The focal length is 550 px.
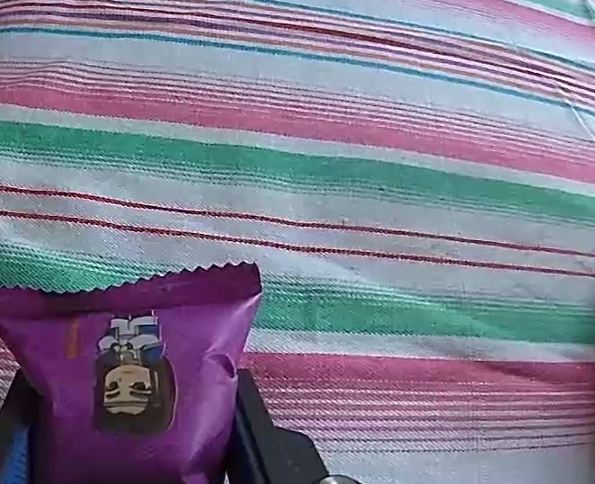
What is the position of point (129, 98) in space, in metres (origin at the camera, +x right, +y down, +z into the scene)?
(-0.052, -0.046, 0.167)

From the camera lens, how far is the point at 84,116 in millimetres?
160

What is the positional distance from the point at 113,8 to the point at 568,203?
0.603 feet

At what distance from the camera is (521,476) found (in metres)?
0.131

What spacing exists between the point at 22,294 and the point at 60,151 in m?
0.062

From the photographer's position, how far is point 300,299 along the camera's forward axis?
144 millimetres

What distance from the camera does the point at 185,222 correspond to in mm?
148

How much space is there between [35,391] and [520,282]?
0.457ft

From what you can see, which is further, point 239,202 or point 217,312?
point 239,202

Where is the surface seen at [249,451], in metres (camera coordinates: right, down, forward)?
(-0.007, 0.037, 0.093)

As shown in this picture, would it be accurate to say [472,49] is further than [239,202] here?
Yes

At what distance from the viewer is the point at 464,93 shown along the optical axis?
202 mm

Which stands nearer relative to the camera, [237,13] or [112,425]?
[112,425]

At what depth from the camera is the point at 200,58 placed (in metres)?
0.183

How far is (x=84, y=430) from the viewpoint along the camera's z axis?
89 millimetres

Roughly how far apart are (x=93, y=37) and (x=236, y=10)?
5.6cm

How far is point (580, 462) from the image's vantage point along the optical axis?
13.6 centimetres

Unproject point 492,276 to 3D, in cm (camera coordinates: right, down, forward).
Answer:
(6.1, 1.0, 16.2)

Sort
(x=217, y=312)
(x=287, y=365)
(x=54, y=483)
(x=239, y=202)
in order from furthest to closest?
1. (x=239, y=202)
2. (x=287, y=365)
3. (x=217, y=312)
4. (x=54, y=483)

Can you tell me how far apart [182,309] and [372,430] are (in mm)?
57

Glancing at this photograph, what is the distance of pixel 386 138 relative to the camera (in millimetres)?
180

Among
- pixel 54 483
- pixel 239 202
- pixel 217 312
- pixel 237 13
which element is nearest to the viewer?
pixel 54 483

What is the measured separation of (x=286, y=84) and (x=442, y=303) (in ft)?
0.290
